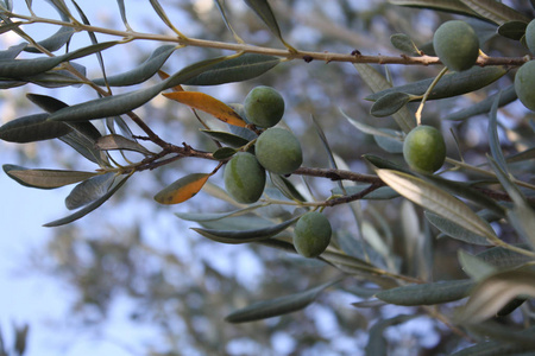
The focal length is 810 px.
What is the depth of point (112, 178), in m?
0.311
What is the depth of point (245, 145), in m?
0.306
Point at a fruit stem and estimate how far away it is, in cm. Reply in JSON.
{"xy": [427, 95], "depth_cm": 29.9}
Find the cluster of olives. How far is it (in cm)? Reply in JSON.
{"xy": [265, 147], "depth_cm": 28.7}
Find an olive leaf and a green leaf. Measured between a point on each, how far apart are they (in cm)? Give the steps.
Olive leaf: at (277, 305), depth: about 39.2 cm
Green leaf: at (130, 97), depth: about 28.1 cm
Difference in the image plane: about 10.4 cm
Depth difference = 39.2 - 28.1 = 11.1 cm
Distance = sqrt(difference in the image plane^2 + depth difference^2) = sqrt(10.4^2 + 11.1^2) = 15.2 cm
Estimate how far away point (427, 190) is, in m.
0.258
